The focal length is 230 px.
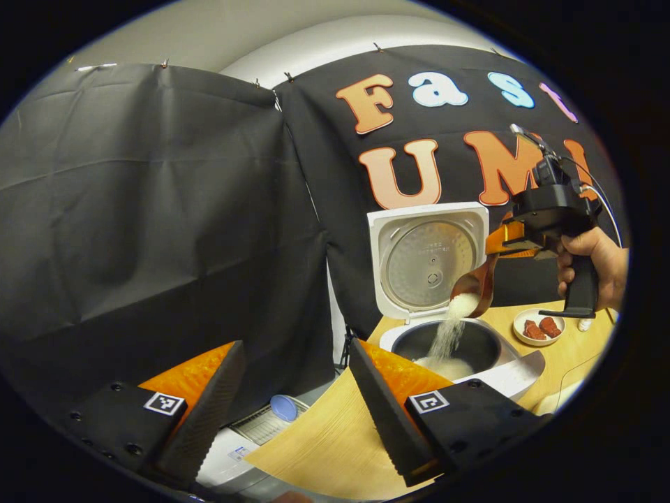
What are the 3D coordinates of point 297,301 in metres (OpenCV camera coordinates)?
(-0.151, 0.237, 0.899)

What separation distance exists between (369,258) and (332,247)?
0.612 feet

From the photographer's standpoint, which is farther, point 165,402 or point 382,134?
point 382,134

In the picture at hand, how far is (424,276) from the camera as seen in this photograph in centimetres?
42.1

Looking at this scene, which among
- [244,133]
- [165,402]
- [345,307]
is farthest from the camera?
[345,307]

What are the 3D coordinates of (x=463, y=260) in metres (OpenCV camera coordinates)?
(0.261, 0.020, 0.396)

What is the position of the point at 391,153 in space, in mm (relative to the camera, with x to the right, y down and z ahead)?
(243, -444, 807)

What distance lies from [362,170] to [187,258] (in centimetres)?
78.7

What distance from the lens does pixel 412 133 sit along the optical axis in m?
0.730

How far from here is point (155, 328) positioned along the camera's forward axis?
387mm

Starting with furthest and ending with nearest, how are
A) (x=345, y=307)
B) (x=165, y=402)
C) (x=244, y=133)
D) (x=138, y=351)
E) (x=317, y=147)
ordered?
(x=345, y=307) → (x=317, y=147) → (x=244, y=133) → (x=138, y=351) → (x=165, y=402)

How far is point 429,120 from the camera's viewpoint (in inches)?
26.45

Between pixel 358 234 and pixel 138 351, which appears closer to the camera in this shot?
pixel 138 351

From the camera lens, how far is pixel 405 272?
0.421 metres

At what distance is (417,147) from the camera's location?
0.738 metres

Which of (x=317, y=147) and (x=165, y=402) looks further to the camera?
(x=317, y=147)

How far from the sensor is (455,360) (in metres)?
0.389

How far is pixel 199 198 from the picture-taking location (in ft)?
1.745

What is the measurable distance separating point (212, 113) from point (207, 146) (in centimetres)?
19.4

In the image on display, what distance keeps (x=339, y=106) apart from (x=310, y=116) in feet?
0.535

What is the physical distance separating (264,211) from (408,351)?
678mm

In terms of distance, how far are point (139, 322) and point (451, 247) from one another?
709mm

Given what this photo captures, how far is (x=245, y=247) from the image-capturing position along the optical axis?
676 mm
